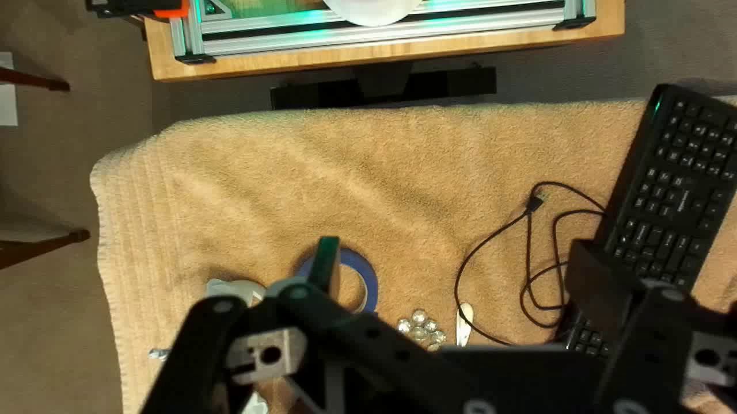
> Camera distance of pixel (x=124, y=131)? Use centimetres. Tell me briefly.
132.6 cm.
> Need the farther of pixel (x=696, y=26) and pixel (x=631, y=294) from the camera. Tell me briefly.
Farther: pixel (x=696, y=26)
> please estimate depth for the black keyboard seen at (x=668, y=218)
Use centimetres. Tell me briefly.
About 51.0 cm.
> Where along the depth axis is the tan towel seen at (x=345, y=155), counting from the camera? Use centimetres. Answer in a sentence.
The tan towel seen at (x=345, y=155) sits about 52.5 cm away.
